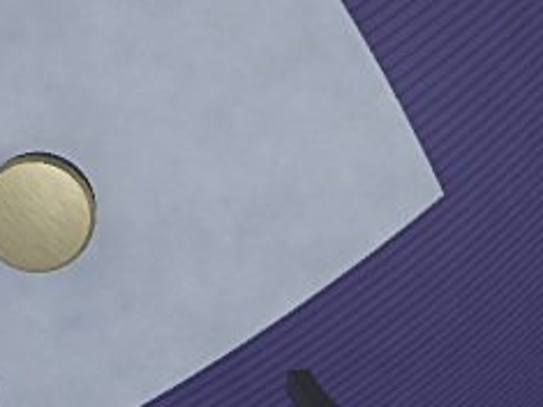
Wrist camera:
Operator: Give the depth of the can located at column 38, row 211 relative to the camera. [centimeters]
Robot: Somewhere near 36.3cm.
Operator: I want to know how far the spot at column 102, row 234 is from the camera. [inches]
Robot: 16.3in or so.
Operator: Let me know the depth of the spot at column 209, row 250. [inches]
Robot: The depth is 17.4in.
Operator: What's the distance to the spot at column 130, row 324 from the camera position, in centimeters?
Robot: Somewhere near 43.6cm.
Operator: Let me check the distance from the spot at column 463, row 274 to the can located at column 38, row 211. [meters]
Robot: roughly 1.127m
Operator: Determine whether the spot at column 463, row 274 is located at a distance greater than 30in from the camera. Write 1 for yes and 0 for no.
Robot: 1
